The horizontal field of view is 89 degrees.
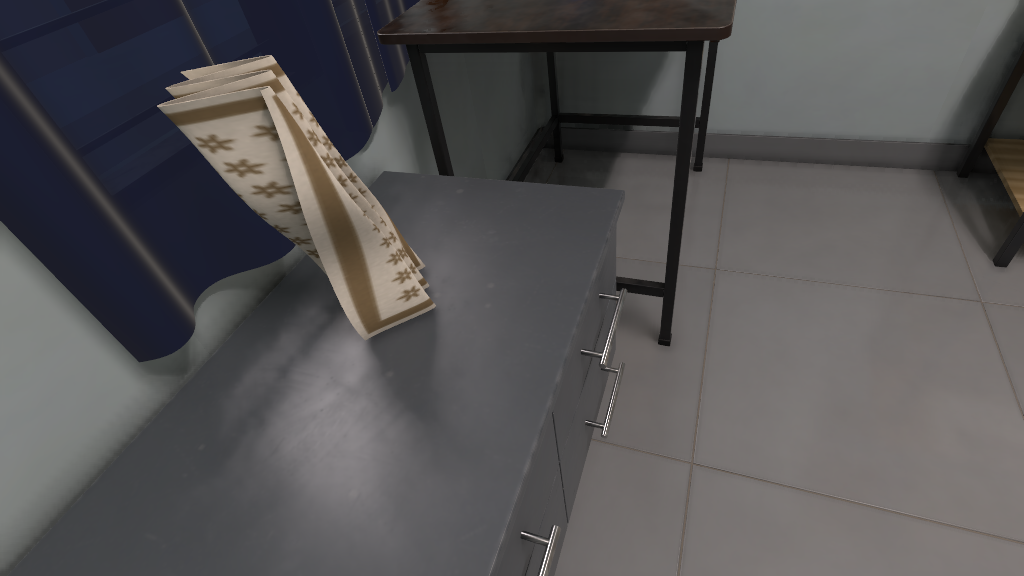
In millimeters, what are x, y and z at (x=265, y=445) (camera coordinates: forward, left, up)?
(634, 298, -190)

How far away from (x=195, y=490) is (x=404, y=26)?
2.634ft

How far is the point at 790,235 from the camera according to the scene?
4.991 ft

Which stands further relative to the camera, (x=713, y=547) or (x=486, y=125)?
(x=486, y=125)

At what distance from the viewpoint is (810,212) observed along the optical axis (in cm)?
158.4

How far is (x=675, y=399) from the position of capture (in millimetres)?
1177

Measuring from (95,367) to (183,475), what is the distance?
0.548 ft

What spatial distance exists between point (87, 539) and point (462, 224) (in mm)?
638

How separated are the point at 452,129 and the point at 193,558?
1.095 meters

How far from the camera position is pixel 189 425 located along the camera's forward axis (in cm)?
67.2

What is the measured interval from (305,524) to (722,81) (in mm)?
1713

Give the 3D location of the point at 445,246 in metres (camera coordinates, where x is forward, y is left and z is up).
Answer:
(0.874, 0.111, 0.069)

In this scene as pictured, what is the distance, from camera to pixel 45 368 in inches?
22.71

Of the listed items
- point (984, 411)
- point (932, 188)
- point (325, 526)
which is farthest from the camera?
point (932, 188)

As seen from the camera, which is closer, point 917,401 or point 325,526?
point 325,526

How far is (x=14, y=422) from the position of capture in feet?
1.827

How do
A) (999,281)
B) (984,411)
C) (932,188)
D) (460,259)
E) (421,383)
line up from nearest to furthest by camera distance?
(421,383), (460,259), (984,411), (999,281), (932,188)

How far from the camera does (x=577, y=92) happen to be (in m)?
1.882

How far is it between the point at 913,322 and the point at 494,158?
1195 millimetres

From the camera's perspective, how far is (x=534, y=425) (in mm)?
606

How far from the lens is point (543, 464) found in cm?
68.7

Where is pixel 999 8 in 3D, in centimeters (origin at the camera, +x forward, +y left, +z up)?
(134.7, -125.1, 71.7)

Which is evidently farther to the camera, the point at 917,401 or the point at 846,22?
the point at 846,22
